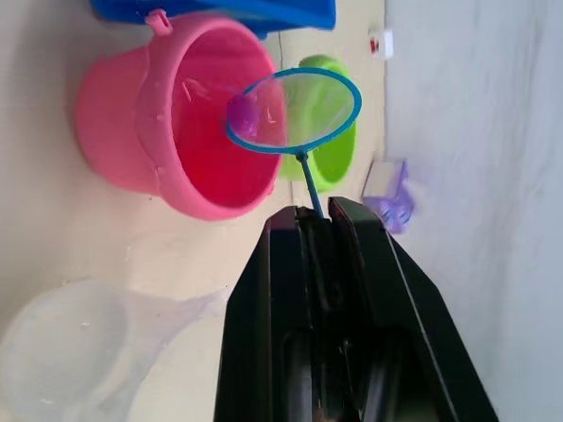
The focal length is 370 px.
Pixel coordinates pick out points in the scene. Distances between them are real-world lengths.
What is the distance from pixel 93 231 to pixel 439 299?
22.7 centimetres

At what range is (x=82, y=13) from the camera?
0.209m

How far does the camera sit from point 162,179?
17.8 centimetres

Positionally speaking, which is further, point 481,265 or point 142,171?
point 481,265

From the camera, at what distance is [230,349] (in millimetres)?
59

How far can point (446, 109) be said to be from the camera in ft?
2.279

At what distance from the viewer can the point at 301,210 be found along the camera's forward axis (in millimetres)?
85

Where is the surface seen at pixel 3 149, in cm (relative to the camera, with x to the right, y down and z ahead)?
(-14.2, -3.1, 18.7)

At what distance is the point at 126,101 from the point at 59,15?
0.240 ft

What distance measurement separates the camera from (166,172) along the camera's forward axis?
0.172 meters

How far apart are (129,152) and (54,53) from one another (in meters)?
0.075

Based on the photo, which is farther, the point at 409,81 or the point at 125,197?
the point at 409,81

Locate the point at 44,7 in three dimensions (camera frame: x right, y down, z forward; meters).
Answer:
(-0.125, -0.108, 0.193)

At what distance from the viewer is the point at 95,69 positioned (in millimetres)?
207

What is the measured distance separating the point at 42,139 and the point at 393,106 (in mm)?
664

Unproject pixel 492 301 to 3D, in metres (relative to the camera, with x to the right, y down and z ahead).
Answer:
(0.448, 0.193, 0.770)

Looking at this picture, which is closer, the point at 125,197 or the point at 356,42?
the point at 125,197

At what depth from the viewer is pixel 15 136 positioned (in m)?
0.191

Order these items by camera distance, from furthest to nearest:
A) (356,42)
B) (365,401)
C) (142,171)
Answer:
(356,42) → (142,171) → (365,401)

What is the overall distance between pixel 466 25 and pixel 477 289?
20.61 inches

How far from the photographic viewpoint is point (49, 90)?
20.1cm

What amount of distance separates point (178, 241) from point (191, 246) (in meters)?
0.017

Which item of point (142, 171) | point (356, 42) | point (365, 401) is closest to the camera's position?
point (365, 401)
